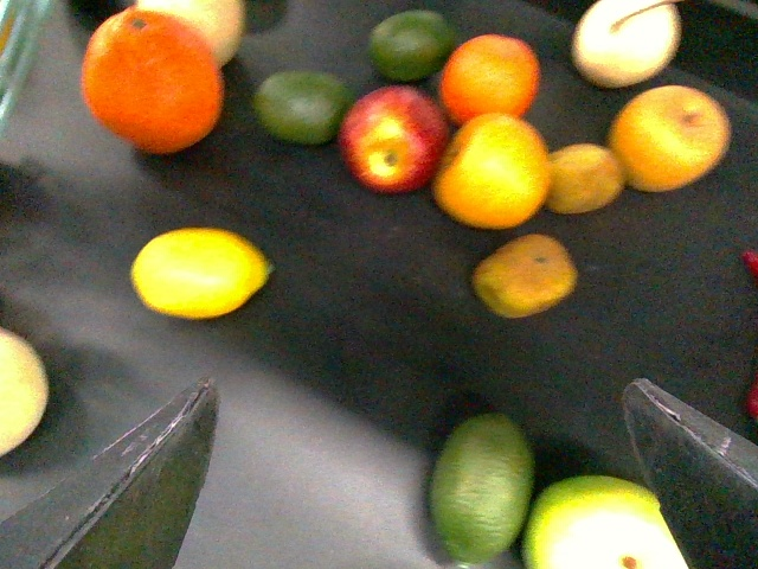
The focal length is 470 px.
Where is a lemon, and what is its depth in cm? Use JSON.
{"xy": [196, 273], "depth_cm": 29.5}
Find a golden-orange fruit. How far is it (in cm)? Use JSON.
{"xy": [669, 135], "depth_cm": 34.9}
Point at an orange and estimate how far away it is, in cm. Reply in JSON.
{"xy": [151, 74], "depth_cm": 32.0}
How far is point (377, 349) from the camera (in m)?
0.329
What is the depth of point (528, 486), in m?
0.260
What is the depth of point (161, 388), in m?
0.310
